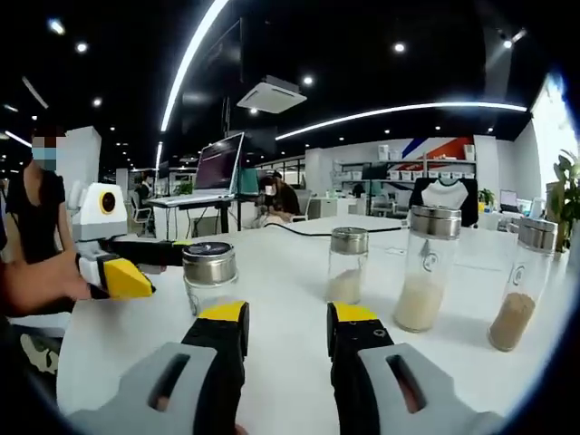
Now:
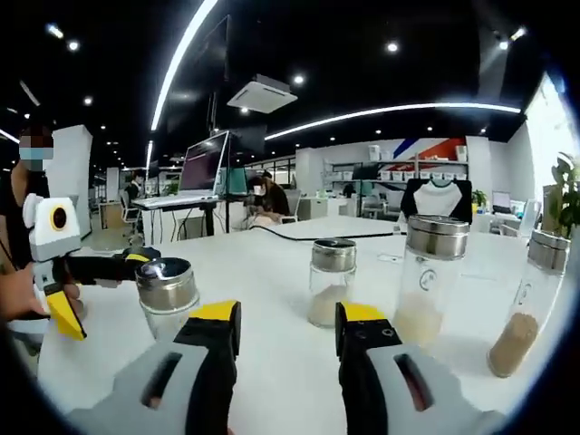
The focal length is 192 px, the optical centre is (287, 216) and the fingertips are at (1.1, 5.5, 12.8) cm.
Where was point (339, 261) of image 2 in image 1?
[354, 245]
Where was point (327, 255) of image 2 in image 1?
[343, 239]
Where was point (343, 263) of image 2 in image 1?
[358, 246]
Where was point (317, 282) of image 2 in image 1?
[335, 265]
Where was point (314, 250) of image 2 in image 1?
[332, 236]
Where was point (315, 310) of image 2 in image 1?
[332, 292]
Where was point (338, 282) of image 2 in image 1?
[353, 266]
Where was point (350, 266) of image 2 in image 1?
[363, 250]
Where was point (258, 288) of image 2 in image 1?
[275, 278]
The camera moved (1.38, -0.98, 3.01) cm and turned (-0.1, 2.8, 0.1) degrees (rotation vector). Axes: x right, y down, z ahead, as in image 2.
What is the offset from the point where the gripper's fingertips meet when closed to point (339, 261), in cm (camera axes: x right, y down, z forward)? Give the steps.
Match in image 1: (354, 245)
Lens distortion: small
Without the rotation = (354, 245) rotated by (0.1, -2.8, -0.1) degrees = (344, 244)
Parallax in y = 244 - 261 = -17 px
Pixels from centre = 244 - 216 = 28 px
Depth = (focal length · move down - pixels from centre · move ahead) / parallax = (192 · (-0.98) - 28 · 3.01) / (-17) = (-188.16 - 84.28) / (-17) = -272.44 / (-17) = 16.0 cm
Right of the camera ≈ 4.5 cm
Down from the camera ≈ 3.9 cm
Offset = (right, down, depth) - fingertips = (4.5, 3.9, 16.0) - (1.1, 5.5, 12.8) = (3.4, -1.6, 3.2) cm
Would the fingertips close on that exact spot? no
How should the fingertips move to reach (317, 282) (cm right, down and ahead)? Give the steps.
Match in image 1: (335, 265)
Lens distortion: small
Without the rotation = (335, 265) rotated by (0.1, -2.8, -0.1) degrees = (325, 264)
Parallax in y = 264 - 282 = -18 px
Pixels from centre = 264 - 216 = 48 px
Depth = (focal length · move down - pixels from centre · move ahead) / parallax = (192 · (-0.98) - 48 · 3.01) / (-18) = (-188.16 - 144.48) / (-18) = -332.64 / (-18) = 18.5 cm
Right of the camera ≈ 3.0 cm
Down from the camera ≈ 6.6 cm
Offset = (right, down, depth) - fingertips = (3.0, 6.6, 18.5) - (1.1, 5.5, 12.8) = (1.9, 1.1, 5.7) cm
Would the fingertips close on that exact spot? no
